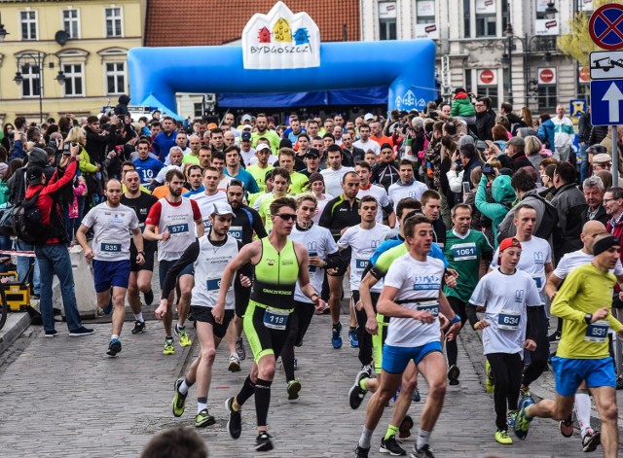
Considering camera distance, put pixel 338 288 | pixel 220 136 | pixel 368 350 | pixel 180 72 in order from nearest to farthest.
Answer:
1. pixel 368 350
2. pixel 338 288
3. pixel 220 136
4. pixel 180 72

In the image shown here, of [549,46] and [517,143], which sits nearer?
[517,143]

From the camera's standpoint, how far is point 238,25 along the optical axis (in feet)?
236

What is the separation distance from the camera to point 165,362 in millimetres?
14414

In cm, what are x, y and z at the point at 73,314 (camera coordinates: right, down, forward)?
(-272, 98, 1619)

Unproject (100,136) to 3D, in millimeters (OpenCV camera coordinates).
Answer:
(-3592, -1576, 24141)

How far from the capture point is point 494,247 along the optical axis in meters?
15.2

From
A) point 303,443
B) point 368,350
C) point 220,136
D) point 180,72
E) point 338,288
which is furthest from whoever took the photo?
point 180,72

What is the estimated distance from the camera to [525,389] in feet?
37.8

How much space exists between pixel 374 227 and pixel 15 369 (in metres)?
3.91

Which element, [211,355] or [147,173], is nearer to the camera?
[211,355]

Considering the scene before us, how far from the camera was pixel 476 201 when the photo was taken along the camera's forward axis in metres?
15.3

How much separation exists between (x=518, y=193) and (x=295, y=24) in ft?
85.4

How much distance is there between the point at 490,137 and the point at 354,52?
18093 mm

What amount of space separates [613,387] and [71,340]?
8.10 m

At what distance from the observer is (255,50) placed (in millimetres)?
39375

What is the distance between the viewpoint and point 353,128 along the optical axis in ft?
94.3

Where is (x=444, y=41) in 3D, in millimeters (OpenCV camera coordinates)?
(6420, -9078, 68438)

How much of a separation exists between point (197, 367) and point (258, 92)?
29.4 m

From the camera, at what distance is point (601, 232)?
10.2m

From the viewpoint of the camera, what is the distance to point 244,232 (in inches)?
560

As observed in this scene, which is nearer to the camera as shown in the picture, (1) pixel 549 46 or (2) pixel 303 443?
(2) pixel 303 443

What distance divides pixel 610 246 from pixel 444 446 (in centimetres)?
205
